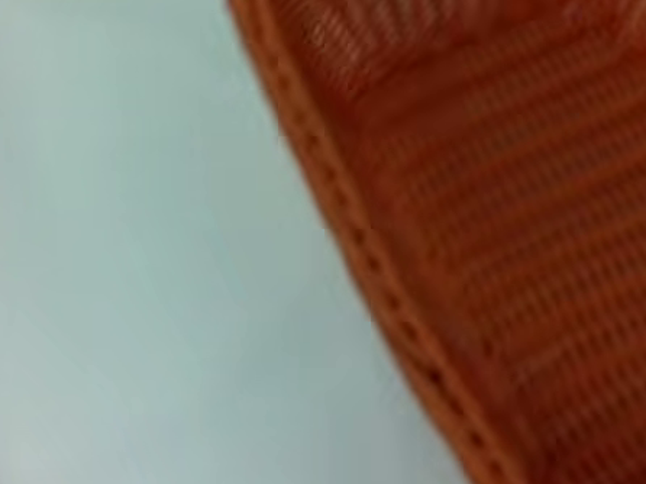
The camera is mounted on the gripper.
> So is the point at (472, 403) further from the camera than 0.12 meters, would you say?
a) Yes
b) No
a)
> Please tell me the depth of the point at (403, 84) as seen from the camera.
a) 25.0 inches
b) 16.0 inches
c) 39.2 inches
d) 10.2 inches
b)
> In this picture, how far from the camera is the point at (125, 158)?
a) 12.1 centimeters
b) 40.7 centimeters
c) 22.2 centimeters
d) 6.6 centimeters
b)
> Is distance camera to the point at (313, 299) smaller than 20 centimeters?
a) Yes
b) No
b)
